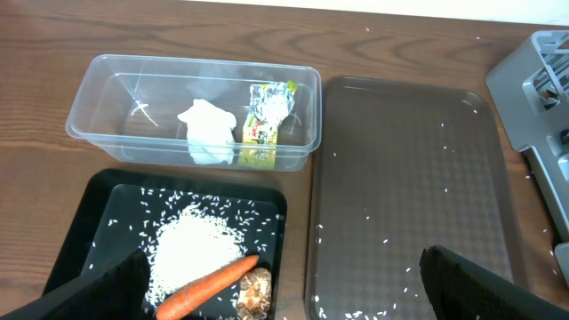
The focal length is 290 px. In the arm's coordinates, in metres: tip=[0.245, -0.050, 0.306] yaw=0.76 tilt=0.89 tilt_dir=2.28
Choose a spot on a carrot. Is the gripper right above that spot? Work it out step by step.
Carrot: pixel (209, 284)
Going straight down, the gripper lands at: (270, 284)
Gap right in the picture ≈ -0.076 m
Gap up in the picture ≈ -0.001 m
Picture right, in the arm's axes = (cos(yaw), sin(yaw)) = (cos(0.76), sin(0.76)) = (0.725, 0.689)
Picture up, in the arm's axes = (-sin(yaw), cos(yaw)) = (-0.689, 0.725)
Move = gap right * picture right + gap up * picture up = -0.076 * (0.725, 0.689) + (-0.001) * (-0.689, 0.725) = (-0.054, -0.053) m
Target = tip + move = (0.245, -0.050) + (-0.054, -0.053) = (0.191, -0.103) m
Length of the move = sqrt((-0.054)^2 + (-0.053)^2) = 0.076 m
Lined up (within 0.02 m)? 0.076 >= 0.02, so no
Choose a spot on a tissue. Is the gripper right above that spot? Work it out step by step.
Tissue: pixel (206, 129)
Going straight down, the gripper lands at: (270, 284)
Gap right in the picture ≈ -0.104 m
Gap up in the picture ≈ 0.220 m
Picture right, in the arm's axes = (cos(yaw), sin(yaw)) = (cos(0.76), sin(0.76)) = (0.725, 0.689)
Picture up, in the arm's axes = (-sin(yaw), cos(yaw)) = (-0.689, 0.725)
Move = gap right * picture right + gap up * picture up = -0.104 * (0.725, 0.689) + 0.220 * (-0.689, 0.725) = (-0.227, 0.088) m
Target = tip + move = (0.245, -0.050) + (-0.227, 0.088) = (0.018, 0.038) m
Length of the move = sqrt((-0.227)^2 + 0.088^2) = 0.243 m
Lined up (within 0.02 m)? 0.243 >= 0.02, so no
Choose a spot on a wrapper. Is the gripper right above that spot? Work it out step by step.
Wrapper: pixel (264, 120)
Going straight down, the gripper lands at: (270, 284)
Gap right in the picture ≈ -0.015 m
Gap up in the picture ≈ 0.222 m
Picture right, in the arm's axes = (cos(yaw), sin(yaw)) = (cos(0.76), sin(0.76)) = (0.725, 0.689)
Picture up, in the arm's axes = (-sin(yaw), cos(yaw)) = (-0.689, 0.725)
Move = gap right * picture right + gap up * picture up = -0.015 * (0.725, 0.689) + 0.222 * (-0.689, 0.725) = (-0.164, 0.151) m
Target = tip + move = (0.245, -0.050) + (-0.164, 0.151) = (0.081, 0.101) m
Length of the move = sqrt((-0.164)^2 + 0.151^2) = 0.223 m
Lined up (within 0.02 m)? 0.223 >= 0.02, so no
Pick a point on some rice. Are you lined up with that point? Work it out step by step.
Rice: pixel (191, 249)
Going straight down, the gripper lands at: (270, 284)
Gap right in the picture ≈ -0.107 m
Gap up in the picture ≈ 0.044 m
Picture right, in the arm's axes = (cos(yaw), sin(yaw)) = (cos(0.76), sin(0.76)) = (0.725, 0.689)
Picture up, in the arm's axes = (-sin(yaw), cos(yaw)) = (-0.689, 0.725)
Move = gap right * picture right + gap up * picture up = -0.107 * (0.725, 0.689) + 0.044 * (-0.689, 0.725) = (-0.108, -0.042) m
Target = tip + move = (0.245, -0.050) + (-0.108, -0.042) = (0.137, -0.092) m
Length of the move = sqrt((-0.108)^2 + (-0.042)^2) = 0.116 m
Lined up (within 0.02 m)? 0.116 >= 0.02, so no
